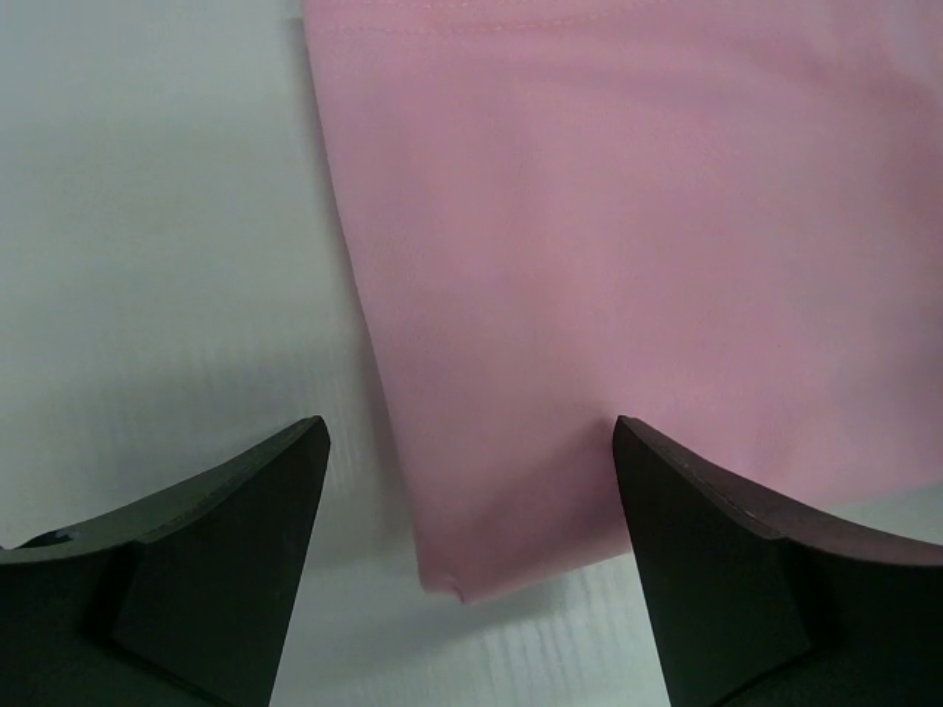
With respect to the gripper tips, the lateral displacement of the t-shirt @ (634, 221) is 5.2cm right.
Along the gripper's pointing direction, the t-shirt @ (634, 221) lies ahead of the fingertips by 6.2cm.
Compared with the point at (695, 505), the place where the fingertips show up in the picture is higher.
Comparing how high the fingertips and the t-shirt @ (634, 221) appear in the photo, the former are lower.
